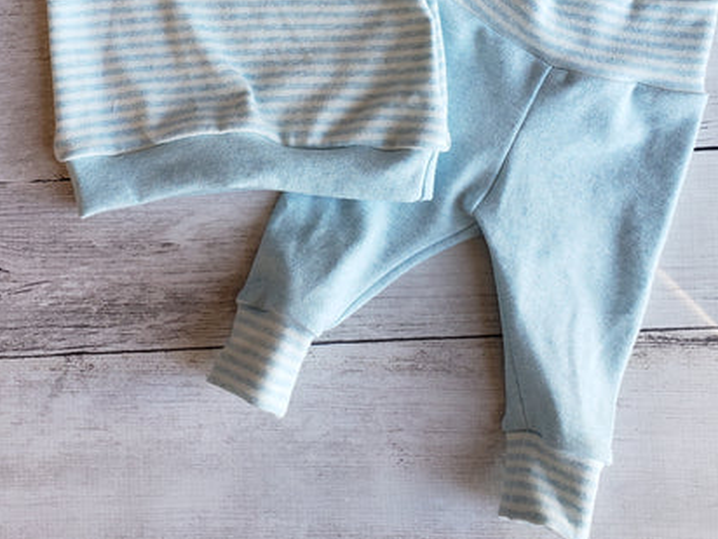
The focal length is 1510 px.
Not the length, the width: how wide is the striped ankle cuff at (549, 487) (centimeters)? 4.9
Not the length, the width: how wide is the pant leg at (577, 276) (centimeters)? 8.8
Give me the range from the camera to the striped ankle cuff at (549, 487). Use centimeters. 84.8
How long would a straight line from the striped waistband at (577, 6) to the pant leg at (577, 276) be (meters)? 0.154
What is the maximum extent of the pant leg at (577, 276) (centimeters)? 25.2
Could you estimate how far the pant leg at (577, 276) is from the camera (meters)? 0.857
